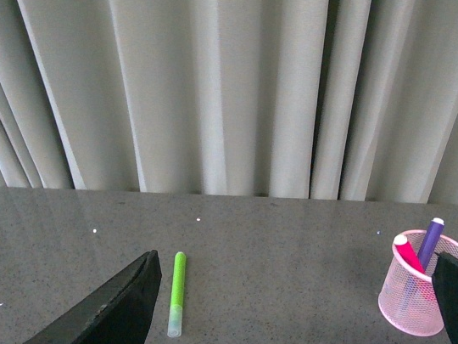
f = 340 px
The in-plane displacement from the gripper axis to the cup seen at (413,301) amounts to 163 millimeters to the right and 227 millimeters down.
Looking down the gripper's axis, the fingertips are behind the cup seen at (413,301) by 193 millimeters.
